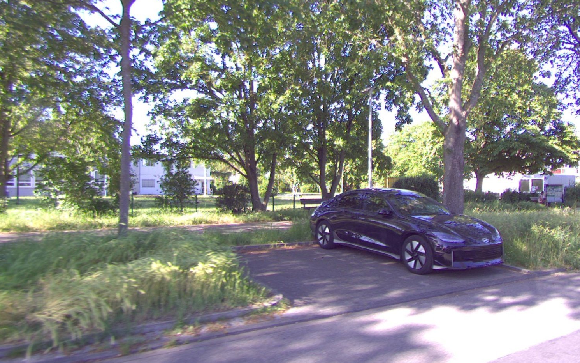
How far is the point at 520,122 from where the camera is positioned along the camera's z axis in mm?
25185

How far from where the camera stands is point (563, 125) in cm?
2609

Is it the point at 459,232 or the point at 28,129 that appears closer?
the point at 459,232

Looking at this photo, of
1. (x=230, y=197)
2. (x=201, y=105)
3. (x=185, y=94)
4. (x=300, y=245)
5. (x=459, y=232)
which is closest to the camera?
(x=459, y=232)

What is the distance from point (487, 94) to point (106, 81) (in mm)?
14556

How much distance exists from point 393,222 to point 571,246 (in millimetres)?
4173

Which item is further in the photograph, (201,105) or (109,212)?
(109,212)

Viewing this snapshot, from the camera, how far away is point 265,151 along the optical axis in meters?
17.1

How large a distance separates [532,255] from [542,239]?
531mm

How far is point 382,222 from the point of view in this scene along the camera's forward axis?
7784mm

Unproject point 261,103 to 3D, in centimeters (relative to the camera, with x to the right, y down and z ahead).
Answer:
(-107, -284, 1469)

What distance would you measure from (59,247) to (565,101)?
73.4 ft

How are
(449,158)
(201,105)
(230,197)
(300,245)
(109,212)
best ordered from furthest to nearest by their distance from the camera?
(230,197) → (109,212) → (201,105) → (449,158) → (300,245)

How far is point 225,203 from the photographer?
17251 mm

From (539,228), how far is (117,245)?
843 cm

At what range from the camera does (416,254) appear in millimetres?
6872

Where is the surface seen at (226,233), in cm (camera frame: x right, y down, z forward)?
(-156, 123, 947)

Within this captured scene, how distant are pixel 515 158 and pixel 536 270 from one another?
22.7 metres

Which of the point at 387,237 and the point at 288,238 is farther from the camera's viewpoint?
the point at 288,238

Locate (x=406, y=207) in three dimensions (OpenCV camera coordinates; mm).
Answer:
(2323, 498, 7580)

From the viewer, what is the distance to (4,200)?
12948 millimetres

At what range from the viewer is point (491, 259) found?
6.71 metres

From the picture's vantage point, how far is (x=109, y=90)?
14.3m
